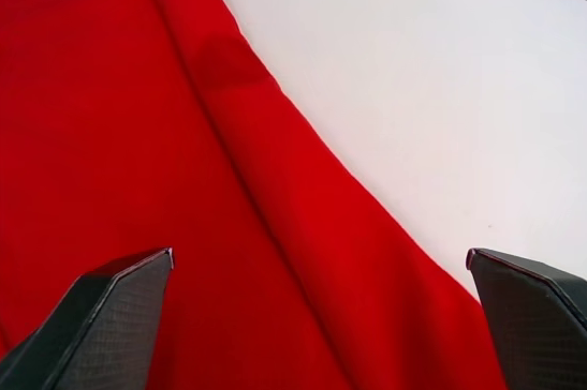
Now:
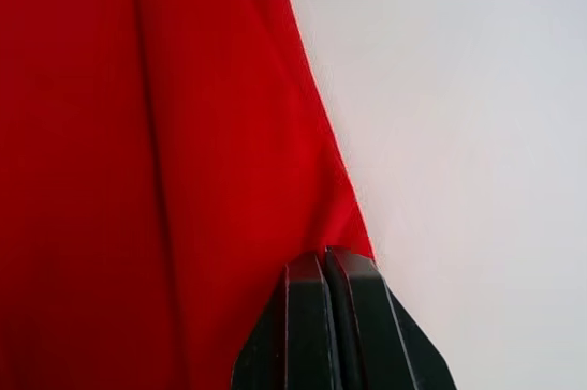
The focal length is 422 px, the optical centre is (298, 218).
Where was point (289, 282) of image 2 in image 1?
on the gripper
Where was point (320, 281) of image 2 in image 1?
on the gripper
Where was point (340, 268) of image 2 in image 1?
on the gripper
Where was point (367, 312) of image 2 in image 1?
on the gripper
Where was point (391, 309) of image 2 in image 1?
on the gripper
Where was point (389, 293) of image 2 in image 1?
on the gripper
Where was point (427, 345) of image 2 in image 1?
on the gripper
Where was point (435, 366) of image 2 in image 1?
on the gripper
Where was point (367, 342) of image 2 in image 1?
on the gripper
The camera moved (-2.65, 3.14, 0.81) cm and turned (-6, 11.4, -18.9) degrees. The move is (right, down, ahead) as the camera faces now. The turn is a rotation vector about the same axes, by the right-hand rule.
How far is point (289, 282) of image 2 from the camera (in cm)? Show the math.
Same point in image 1: it moves with the camera, so can't triangulate
Depth by eye: about 7.3 cm
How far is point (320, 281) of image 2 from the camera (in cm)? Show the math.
Same point in image 1: it moves with the camera, so can't triangulate
Depth by eye: about 7.3 cm
